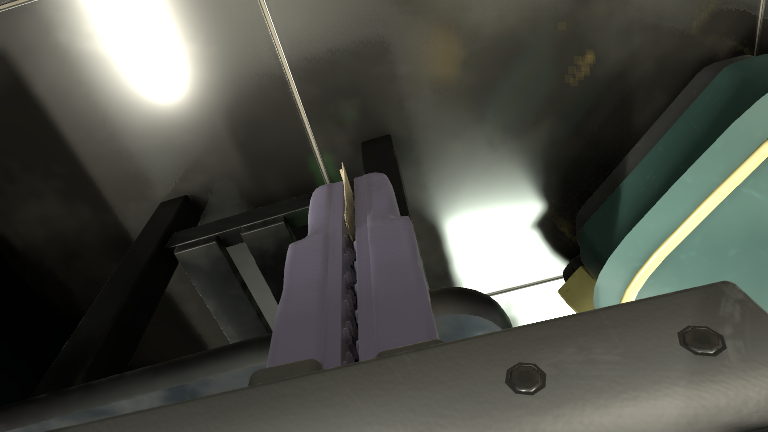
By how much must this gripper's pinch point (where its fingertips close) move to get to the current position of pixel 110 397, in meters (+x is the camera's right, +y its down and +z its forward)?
(-0.146, 0.106, 0.122)

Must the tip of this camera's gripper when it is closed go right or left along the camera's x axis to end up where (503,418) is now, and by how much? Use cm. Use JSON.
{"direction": "right", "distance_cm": 2.2}

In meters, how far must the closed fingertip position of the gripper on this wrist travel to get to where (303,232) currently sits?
0.60

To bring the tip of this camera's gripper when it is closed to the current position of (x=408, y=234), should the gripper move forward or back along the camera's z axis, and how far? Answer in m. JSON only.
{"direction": "back", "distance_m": 0.040}

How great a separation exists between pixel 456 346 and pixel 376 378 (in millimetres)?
11

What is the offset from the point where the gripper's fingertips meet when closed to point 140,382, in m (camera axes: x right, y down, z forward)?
(-0.129, 0.097, 0.123)

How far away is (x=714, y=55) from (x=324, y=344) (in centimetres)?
75.2

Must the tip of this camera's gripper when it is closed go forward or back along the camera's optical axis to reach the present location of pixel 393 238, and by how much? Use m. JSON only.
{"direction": "back", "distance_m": 0.040}

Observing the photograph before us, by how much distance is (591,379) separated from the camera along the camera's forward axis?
2.19 inches

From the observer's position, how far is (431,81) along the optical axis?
2.086 feet

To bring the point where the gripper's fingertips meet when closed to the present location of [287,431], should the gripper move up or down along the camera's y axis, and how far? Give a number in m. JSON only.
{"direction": "down", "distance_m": 0.030}

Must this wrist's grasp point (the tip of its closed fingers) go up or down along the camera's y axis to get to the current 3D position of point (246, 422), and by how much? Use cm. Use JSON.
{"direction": "down", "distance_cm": 3.0}

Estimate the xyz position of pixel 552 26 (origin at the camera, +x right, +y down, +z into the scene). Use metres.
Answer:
(0.212, -0.239, 0.611)

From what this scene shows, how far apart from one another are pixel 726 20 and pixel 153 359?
1005 mm

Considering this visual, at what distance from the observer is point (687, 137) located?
567mm

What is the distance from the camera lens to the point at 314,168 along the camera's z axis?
26.99 inches

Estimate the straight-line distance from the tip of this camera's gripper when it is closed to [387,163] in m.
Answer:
0.44

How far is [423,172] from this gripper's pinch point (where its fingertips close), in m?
0.56

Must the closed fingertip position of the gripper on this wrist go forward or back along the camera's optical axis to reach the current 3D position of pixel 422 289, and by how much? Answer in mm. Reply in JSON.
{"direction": "back", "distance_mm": 57}

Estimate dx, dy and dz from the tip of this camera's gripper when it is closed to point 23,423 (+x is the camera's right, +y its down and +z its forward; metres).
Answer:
(-0.198, 0.122, 0.126)
